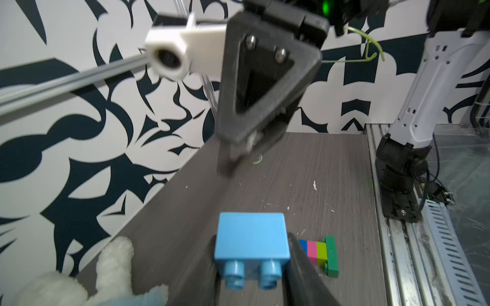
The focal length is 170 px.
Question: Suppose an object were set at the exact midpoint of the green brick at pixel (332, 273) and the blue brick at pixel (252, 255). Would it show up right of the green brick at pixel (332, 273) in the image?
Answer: no

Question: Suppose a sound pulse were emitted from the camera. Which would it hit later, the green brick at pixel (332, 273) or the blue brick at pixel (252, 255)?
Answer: the green brick

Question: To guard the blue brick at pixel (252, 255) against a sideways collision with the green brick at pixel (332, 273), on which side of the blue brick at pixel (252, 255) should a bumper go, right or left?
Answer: right

